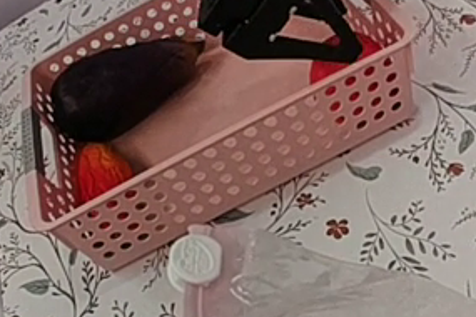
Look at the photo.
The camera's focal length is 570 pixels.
Q1. Is the dark eggplant wider than what fits between fingers that open to 0.03 m?
A1. yes

Q2. Which direction, right or left, would a robot push the pink basket at pixel [253, 124] to get it to the dark eggplant?
A2. left

